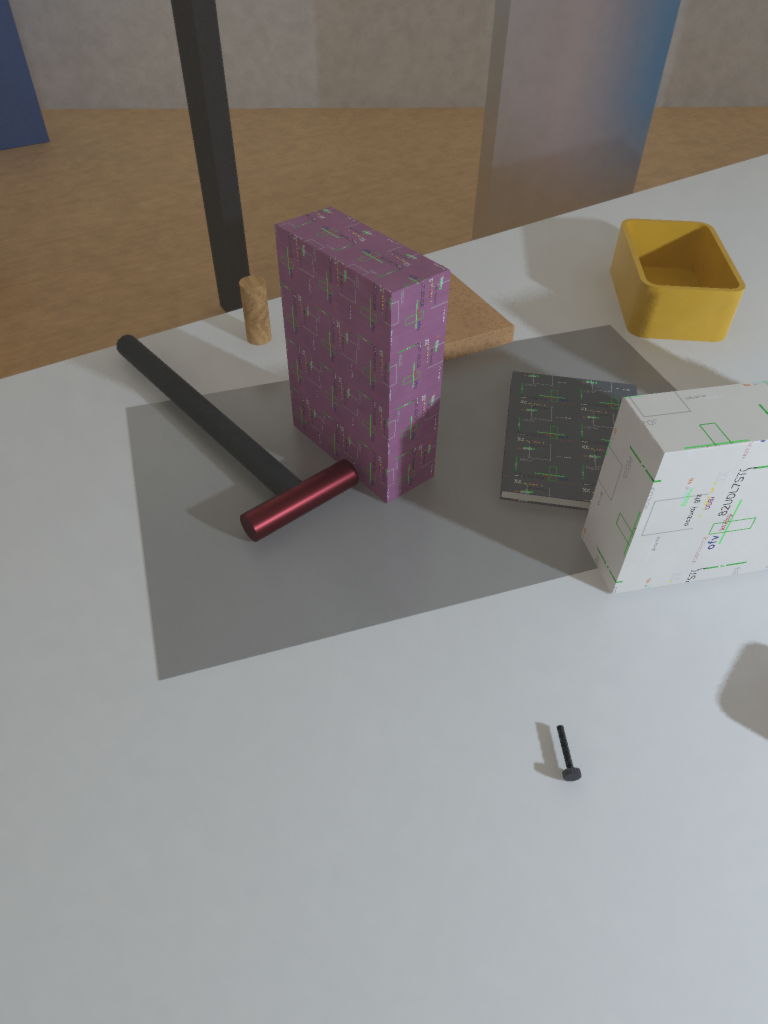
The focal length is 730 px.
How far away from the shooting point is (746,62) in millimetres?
3621

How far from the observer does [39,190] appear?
2885 millimetres

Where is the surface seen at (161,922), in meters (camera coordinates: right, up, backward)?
(-0.127, -0.234, -0.414)

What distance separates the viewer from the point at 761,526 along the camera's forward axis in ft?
1.840

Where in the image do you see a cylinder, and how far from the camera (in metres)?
(255, 310), 0.809 metres

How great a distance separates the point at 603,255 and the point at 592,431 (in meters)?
0.420

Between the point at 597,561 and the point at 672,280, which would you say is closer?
the point at 597,561

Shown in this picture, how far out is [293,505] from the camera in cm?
62.2

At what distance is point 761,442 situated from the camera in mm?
492

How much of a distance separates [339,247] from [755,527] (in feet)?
1.270

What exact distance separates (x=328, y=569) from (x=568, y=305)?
520 mm

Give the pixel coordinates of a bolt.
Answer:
(570,769)

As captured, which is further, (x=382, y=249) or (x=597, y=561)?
(x=597, y=561)

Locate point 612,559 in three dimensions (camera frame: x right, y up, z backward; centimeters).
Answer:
(18.1, -3.8, -57.6)

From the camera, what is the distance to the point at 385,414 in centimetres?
58.9

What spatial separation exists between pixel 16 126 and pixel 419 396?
3.430 meters

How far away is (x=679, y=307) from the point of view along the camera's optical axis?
831 mm

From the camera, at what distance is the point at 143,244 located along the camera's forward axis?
2.561 m

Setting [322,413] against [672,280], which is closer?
[322,413]
